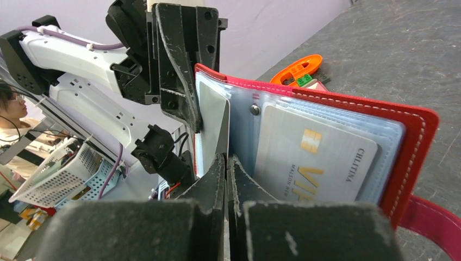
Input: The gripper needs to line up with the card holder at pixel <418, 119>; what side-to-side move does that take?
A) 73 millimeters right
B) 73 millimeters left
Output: A
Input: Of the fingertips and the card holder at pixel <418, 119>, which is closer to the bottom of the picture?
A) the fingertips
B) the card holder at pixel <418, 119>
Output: A
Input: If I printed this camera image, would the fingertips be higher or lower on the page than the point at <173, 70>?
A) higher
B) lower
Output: B
